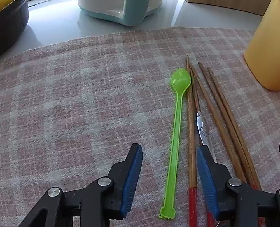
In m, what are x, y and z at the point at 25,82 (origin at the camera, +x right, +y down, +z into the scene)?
(-0.150, -0.037, 0.185)

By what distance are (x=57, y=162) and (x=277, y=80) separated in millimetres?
301

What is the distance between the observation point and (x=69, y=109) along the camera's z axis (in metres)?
0.174

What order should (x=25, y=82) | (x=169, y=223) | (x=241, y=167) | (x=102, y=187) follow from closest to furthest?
(x=102, y=187) → (x=169, y=223) → (x=241, y=167) → (x=25, y=82)

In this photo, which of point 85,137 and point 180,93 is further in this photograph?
point 180,93

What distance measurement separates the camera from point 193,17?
11.77 inches

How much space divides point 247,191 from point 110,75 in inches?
7.13

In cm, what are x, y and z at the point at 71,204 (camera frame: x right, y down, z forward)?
(-3.5, 4.4, 7.1)

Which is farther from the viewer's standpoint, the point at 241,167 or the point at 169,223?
the point at 241,167

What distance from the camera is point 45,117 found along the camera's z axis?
16.6cm

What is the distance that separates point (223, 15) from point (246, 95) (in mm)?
245

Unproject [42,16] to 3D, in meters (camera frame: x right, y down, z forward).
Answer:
(-0.207, -0.187, 0.266)

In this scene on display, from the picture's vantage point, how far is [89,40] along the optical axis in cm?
22.9

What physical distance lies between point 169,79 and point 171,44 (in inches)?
2.78

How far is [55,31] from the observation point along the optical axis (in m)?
0.241

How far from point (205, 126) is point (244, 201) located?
4.77 inches

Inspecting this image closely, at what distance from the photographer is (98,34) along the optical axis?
24.1cm

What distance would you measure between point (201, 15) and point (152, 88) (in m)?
0.237

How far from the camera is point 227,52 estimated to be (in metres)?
0.246

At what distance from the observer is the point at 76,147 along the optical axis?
0.156 m

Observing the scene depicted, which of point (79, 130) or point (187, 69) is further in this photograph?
point (187, 69)

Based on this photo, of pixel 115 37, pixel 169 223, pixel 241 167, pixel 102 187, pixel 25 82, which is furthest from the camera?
pixel 115 37

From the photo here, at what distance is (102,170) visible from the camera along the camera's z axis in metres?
0.148
